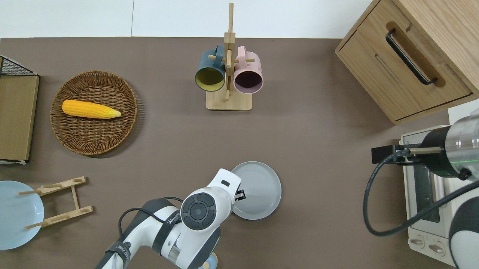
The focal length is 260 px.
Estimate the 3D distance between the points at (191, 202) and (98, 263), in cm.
18.2
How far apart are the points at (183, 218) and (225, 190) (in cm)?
15.6
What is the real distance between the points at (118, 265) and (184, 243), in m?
0.119
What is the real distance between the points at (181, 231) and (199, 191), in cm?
8.3
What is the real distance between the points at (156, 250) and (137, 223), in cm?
7.1
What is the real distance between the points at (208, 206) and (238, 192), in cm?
27.3
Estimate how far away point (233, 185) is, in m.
0.644
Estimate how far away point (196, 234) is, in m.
0.497
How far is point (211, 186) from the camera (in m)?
0.640
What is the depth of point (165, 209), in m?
0.562
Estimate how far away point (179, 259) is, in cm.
51.9
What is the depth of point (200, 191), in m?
0.522
